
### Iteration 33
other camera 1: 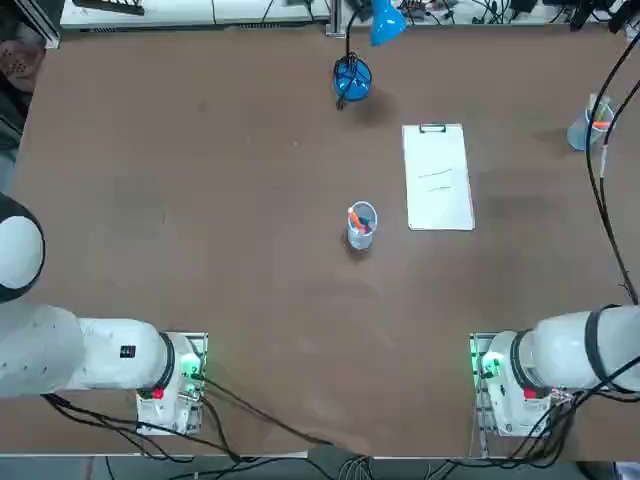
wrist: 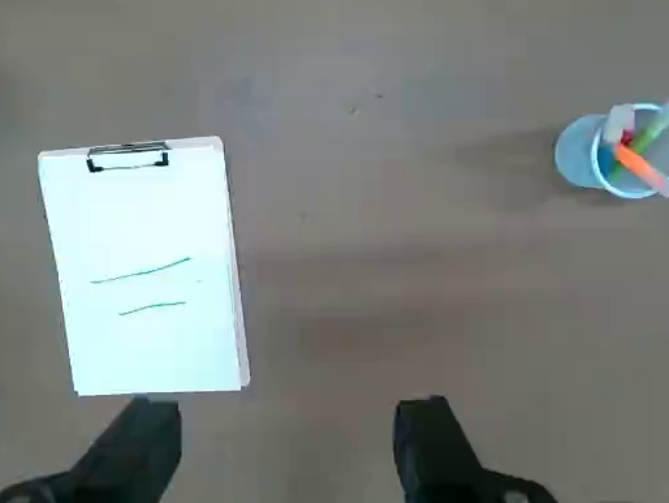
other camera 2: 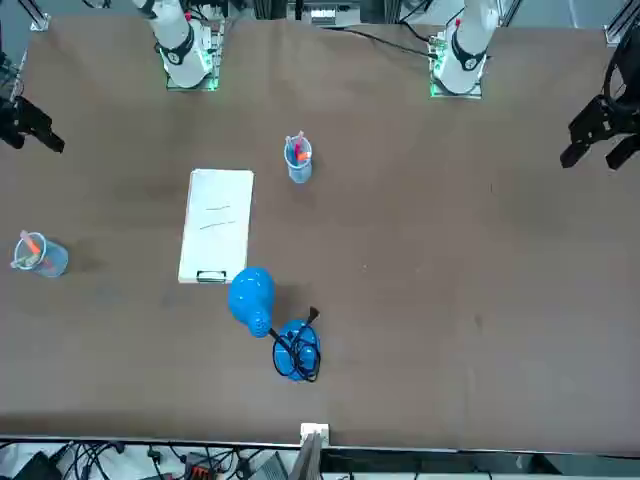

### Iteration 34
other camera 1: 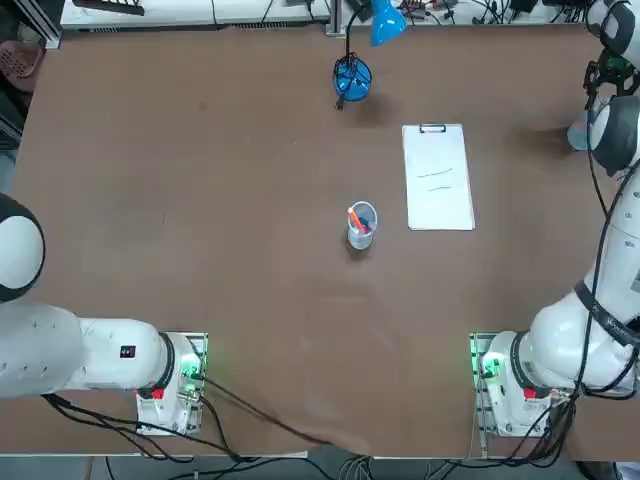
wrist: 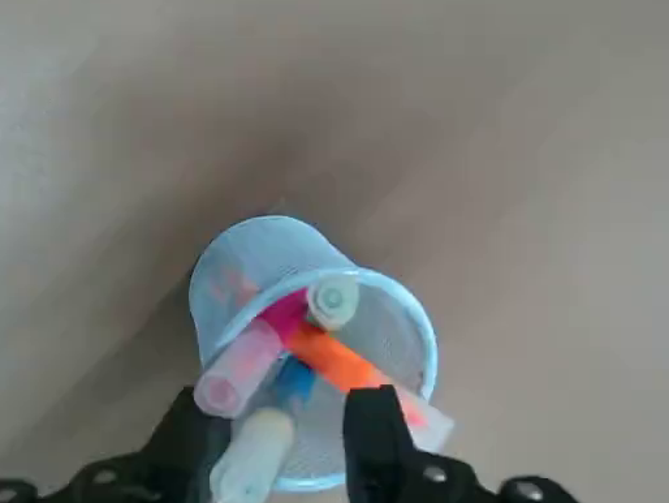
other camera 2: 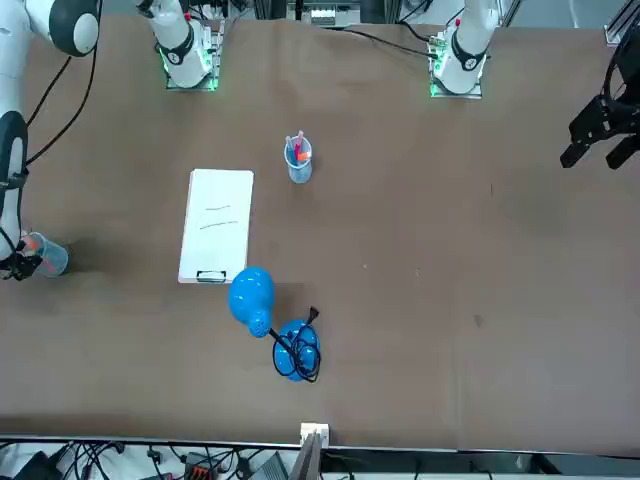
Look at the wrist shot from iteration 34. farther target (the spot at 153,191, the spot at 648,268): The spot at 648,268
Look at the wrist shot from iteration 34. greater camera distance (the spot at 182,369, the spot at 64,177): The spot at 182,369
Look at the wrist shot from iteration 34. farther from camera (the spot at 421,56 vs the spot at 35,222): The spot at 421,56
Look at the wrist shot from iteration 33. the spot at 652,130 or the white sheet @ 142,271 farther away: The white sheet @ 142,271
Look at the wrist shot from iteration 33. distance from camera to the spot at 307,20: 55.5 cm
